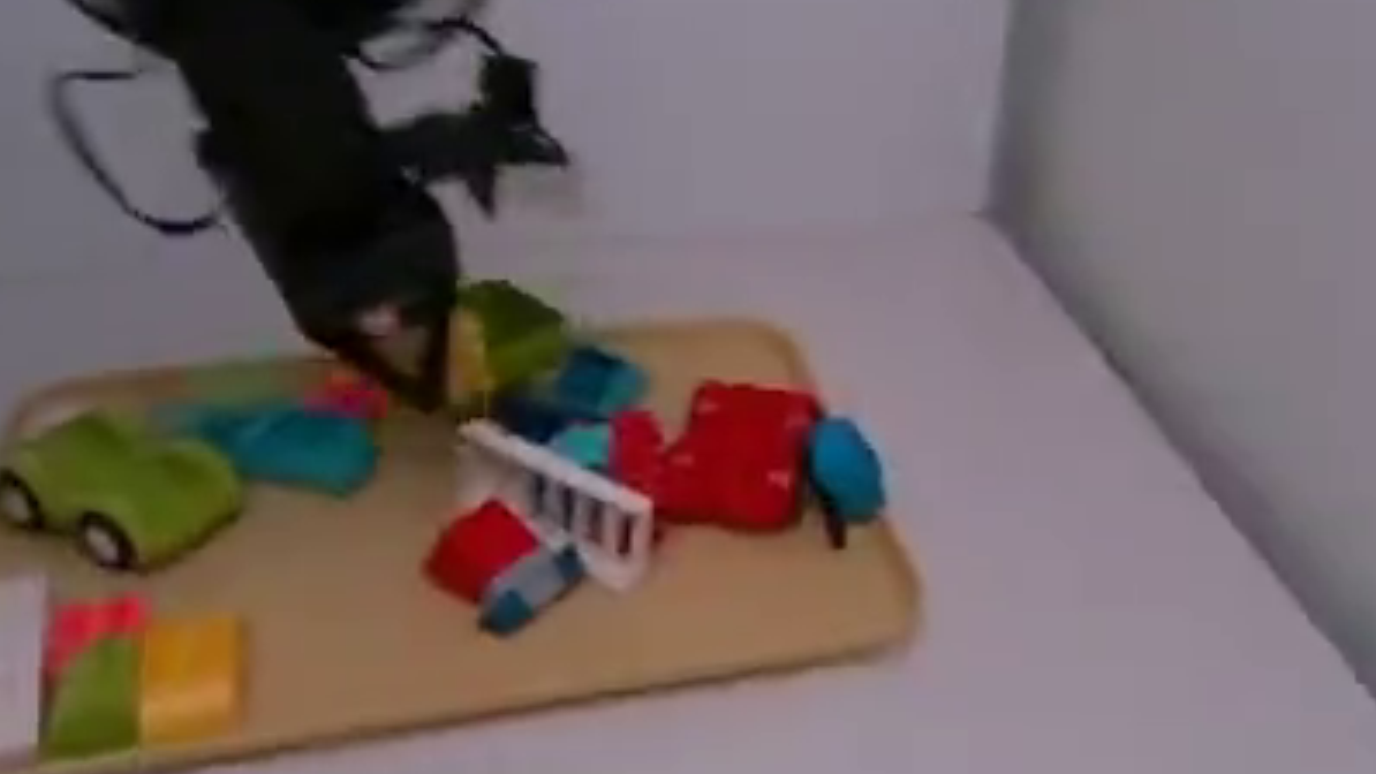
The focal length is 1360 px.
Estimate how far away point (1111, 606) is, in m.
0.59
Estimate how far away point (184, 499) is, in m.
0.57
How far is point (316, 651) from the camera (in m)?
0.53
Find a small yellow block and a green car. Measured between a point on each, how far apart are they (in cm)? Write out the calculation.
Small yellow block: at (191, 658), depth ≈ 49.3 cm
Green car: at (140, 495), depth ≈ 56.1 cm
Offset in the image plane ≈ 7.8 cm
Depth offset = 56.1 - 49.3 = 6.8 cm
Distance = √(offset in the image plane² + depth offset²) = √(7.8² + 6.8²) = 10.3 cm
